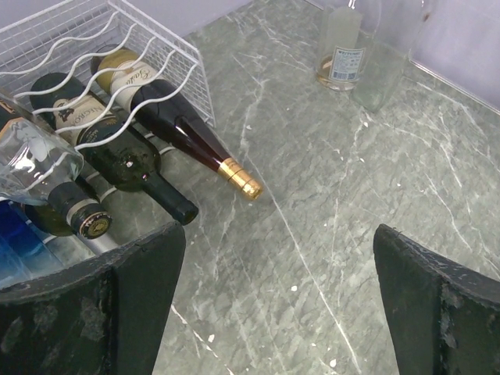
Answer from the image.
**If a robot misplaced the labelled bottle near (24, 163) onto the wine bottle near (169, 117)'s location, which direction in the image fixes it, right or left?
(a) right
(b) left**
b

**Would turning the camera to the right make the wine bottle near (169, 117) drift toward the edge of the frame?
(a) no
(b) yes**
b

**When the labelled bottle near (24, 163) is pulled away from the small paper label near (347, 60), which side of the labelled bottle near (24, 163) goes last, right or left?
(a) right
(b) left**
a

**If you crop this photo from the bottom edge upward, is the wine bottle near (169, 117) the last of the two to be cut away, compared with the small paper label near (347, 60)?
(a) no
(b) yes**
a

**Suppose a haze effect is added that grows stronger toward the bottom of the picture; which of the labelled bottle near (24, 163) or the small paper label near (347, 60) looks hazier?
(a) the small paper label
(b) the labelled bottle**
b

